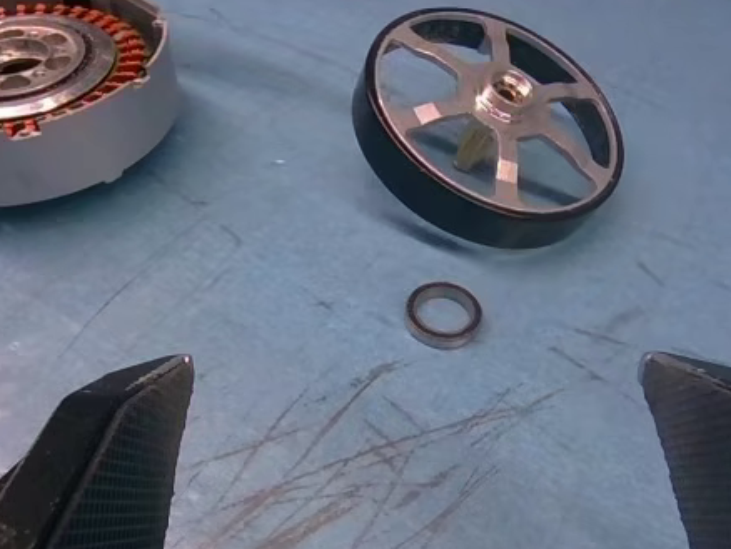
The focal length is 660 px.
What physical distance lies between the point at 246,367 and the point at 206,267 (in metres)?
0.04

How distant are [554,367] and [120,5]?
0.18m

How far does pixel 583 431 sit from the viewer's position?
163 millimetres

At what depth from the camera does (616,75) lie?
0.27 metres

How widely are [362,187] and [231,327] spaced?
0.07m

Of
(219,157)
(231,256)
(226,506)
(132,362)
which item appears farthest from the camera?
(219,157)

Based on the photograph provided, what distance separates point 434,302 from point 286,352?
4.4 cm

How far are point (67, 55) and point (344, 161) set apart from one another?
3.69 inches

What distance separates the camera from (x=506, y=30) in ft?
0.75

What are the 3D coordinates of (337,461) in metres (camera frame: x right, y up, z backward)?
(-0.006, -0.044, -0.153)

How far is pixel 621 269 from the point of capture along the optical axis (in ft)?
0.66

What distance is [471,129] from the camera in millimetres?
211

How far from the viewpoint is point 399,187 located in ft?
0.64

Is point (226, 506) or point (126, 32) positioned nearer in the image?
point (226, 506)

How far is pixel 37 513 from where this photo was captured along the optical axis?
6.1 centimetres

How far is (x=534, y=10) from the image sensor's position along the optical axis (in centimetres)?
30.3

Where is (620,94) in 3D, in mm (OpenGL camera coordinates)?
(99, 70, -262)

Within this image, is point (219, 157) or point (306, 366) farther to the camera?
point (219, 157)

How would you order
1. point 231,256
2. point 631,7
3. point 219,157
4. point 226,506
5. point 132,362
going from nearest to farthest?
point 226,506 → point 132,362 → point 231,256 → point 219,157 → point 631,7

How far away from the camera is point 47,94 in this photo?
19.2cm

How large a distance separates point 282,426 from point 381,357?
32mm

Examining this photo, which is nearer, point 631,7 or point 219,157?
point 219,157

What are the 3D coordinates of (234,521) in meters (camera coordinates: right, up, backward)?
(-0.029, -0.055, -0.143)
